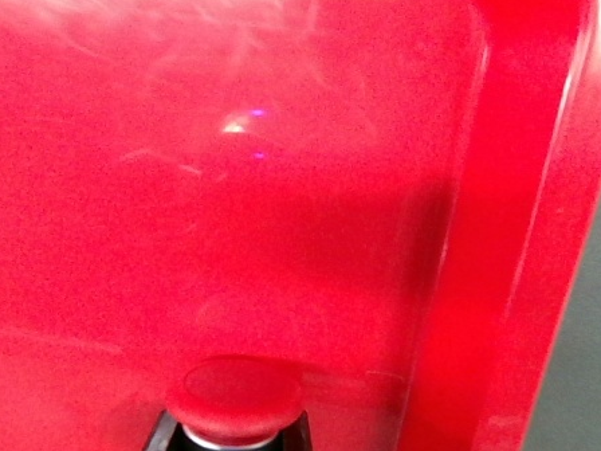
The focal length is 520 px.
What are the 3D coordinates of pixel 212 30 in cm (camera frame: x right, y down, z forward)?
(-2.3, -5.0, 13.7)

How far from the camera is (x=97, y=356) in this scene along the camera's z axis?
15.6cm

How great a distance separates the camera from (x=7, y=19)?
133 millimetres

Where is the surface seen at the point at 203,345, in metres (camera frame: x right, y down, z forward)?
(-0.030, 0.037, 0.158)

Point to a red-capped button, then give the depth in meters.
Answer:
(232, 399), 0.136 meters

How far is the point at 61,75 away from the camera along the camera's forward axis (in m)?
0.136

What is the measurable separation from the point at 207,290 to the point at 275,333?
0.025 metres

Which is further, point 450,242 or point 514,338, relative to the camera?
point 450,242

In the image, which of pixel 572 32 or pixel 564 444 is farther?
pixel 564 444

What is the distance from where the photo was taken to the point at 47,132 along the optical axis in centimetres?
13.8

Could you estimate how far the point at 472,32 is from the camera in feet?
0.460

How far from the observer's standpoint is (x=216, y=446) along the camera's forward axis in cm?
13.0

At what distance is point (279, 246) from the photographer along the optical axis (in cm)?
15.3

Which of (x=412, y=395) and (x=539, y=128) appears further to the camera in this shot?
(x=412, y=395)

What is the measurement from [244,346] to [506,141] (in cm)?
9.3

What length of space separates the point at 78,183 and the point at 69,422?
80 mm

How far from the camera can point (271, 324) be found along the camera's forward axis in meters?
0.158
